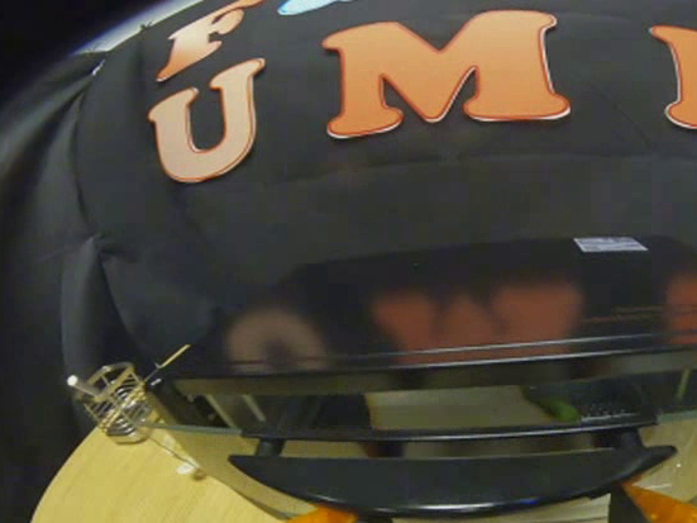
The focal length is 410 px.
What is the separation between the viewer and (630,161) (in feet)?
1.539

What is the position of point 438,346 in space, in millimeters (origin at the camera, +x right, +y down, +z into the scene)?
(38, 41, 170)

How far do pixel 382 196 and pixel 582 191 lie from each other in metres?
0.286

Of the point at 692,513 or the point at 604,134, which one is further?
the point at 604,134

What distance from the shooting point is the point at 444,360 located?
0.510 feet

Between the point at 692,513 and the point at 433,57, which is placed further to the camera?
the point at 433,57

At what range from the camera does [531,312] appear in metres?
0.182

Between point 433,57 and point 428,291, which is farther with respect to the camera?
point 433,57

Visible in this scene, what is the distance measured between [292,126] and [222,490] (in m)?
0.556

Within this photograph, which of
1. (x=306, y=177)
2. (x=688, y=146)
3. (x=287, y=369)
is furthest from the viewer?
(x=306, y=177)

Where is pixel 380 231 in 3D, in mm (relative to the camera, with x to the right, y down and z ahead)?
(46, -53, 635)

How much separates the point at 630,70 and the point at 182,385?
630mm

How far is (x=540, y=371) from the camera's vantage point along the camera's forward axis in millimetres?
139

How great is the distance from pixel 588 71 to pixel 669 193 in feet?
0.776

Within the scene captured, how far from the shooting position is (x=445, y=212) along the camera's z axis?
1.930 ft

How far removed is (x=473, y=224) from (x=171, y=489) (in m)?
0.555

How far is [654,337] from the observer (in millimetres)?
130

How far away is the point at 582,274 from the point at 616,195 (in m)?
0.374

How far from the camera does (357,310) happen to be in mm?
239

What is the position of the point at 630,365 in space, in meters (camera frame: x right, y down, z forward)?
(0.106, 0.043, 0.126)

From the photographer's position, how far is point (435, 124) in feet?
1.794

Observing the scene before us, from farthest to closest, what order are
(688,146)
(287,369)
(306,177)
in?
(306,177) > (688,146) > (287,369)

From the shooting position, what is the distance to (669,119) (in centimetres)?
42.7
